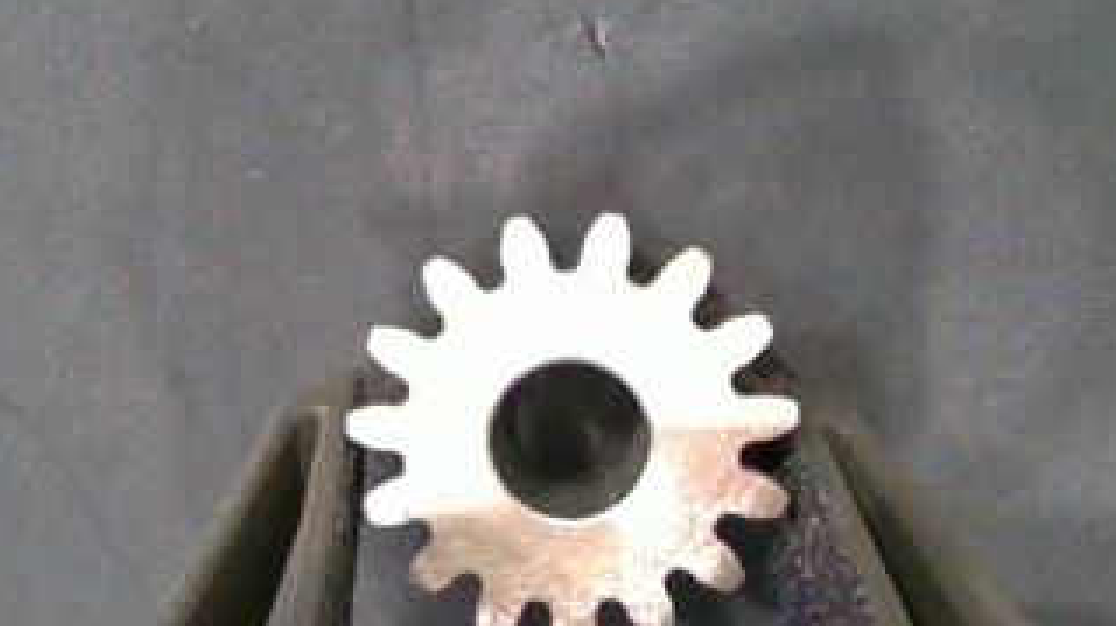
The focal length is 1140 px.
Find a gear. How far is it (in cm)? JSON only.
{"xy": [571, 428], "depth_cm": 12.6}
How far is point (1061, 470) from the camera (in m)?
0.13
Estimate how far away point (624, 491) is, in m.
0.11
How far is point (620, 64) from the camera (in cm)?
12.2
